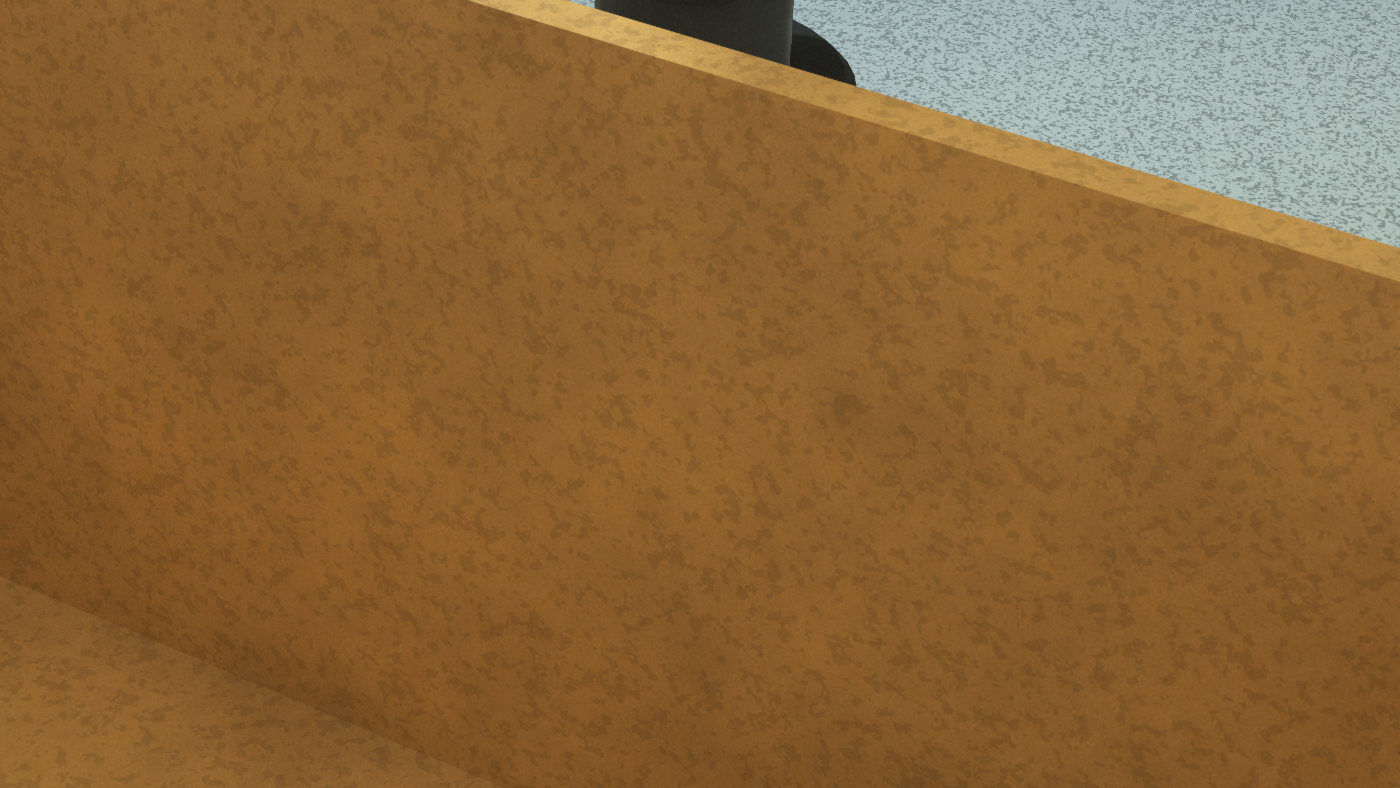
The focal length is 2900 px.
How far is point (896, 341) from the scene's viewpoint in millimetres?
595

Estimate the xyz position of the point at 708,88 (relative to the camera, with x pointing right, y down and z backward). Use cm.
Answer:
(0.2, -6.2, -58.7)

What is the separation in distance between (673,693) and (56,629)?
0.188 m

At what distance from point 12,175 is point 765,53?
310 mm

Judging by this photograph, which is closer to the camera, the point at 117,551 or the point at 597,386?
the point at 597,386

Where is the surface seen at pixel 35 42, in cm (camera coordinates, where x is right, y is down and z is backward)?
(-15.5, -8.2, -67.7)

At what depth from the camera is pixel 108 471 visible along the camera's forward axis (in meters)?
0.742

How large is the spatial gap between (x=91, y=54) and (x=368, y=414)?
0.105 metres

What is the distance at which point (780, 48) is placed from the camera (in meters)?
0.950

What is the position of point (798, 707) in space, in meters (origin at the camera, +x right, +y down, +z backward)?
(0.022, 0.071, -0.661)

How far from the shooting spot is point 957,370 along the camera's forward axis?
23.26 inches

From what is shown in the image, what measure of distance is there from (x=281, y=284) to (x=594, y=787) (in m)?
0.145

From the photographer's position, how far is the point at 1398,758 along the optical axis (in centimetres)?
58.4

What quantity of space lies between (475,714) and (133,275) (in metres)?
0.136

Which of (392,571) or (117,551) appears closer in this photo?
(392,571)

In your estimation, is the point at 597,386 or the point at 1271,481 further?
the point at 597,386

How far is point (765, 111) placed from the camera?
582mm

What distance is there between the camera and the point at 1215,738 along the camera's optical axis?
60.5cm

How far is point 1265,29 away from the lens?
1.089 metres

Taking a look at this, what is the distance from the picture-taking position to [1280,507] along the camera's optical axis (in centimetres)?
56.8

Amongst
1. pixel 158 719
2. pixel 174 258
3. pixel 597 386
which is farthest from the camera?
pixel 158 719

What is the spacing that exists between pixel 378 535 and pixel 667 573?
0.082 metres

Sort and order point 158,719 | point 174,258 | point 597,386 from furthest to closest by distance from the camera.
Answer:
1. point 158,719
2. point 174,258
3. point 597,386
